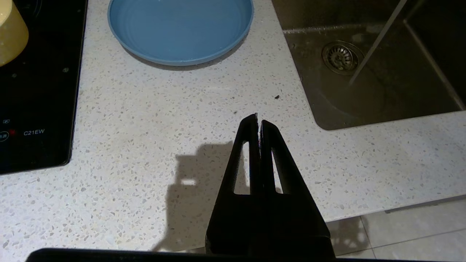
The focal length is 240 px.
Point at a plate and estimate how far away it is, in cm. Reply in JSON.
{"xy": [180, 31], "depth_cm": 34.0}
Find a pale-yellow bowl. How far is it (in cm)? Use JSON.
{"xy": [11, 34], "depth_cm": 29.0}
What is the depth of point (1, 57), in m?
0.291
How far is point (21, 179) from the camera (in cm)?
25.2
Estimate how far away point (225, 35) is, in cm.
33.7
